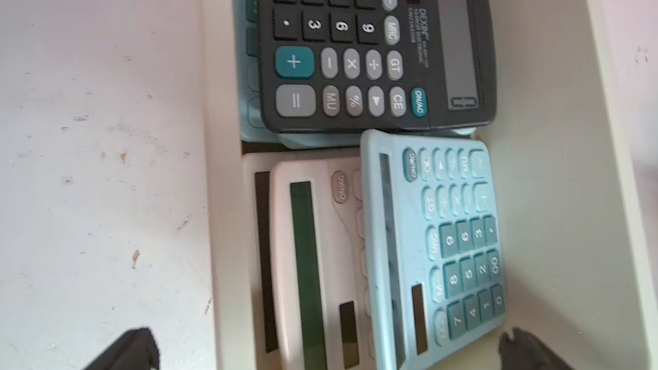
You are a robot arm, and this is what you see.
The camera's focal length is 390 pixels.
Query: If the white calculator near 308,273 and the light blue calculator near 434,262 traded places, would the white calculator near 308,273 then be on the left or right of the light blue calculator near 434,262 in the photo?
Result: right
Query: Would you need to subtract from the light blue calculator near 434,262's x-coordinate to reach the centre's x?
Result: yes
